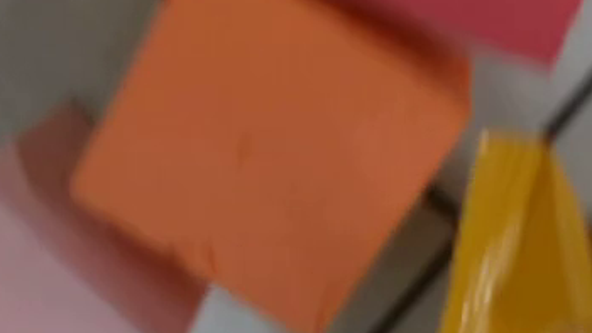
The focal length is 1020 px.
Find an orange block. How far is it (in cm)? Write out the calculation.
Pixel: (274, 131)
Endpoints: (135, 64), (408, 210)
Apparent span = √((408 - 135)² + (210 - 64)²) = 310 px
Real span ≈ 3.8 cm
Distance = focal length · real span / apparent span = 1020 · 3.8 / 310 = 12.5 cm
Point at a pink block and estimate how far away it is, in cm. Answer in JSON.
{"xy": [12, 325], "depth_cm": 13.8}
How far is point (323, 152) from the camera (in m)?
0.13
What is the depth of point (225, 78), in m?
0.13
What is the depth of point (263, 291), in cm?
13.5
